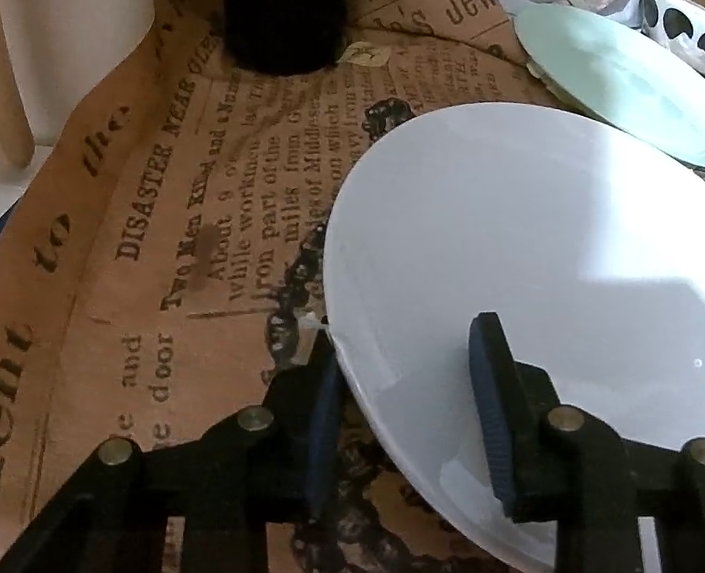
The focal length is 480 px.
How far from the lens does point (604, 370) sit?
13.8cm

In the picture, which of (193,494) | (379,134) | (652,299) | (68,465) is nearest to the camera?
(193,494)

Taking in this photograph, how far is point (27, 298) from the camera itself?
12.0 centimetres

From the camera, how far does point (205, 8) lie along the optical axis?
0.220 m

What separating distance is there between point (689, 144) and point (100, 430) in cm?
33.1

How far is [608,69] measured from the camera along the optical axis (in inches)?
10.66

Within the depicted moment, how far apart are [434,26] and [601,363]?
203 mm

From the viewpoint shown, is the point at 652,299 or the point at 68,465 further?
the point at 652,299

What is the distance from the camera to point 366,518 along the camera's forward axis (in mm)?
107

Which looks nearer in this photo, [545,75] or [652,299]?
[652,299]

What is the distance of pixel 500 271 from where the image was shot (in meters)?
0.152

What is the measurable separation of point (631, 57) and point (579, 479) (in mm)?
353

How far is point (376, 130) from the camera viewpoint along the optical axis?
19.7 cm

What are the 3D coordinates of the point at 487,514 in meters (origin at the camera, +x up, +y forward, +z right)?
(-0.051, 0.093, 0.027)

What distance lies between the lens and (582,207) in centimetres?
17.3

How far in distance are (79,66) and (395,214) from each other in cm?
13.1

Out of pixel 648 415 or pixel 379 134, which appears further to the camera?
pixel 379 134

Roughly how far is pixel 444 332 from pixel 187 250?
0.297 ft

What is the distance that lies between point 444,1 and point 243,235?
182 mm

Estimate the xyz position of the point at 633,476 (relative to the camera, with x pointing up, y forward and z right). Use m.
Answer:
(-0.033, 0.063, 0.044)

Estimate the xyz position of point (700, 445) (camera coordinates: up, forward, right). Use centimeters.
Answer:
(-3.2, 6.6, 6.1)

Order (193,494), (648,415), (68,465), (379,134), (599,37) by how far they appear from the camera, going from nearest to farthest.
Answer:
1. (193,494)
2. (68,465)
3. (648,415)
4. (379,134)
5. (599,37)

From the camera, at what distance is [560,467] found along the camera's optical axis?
2.90 inches
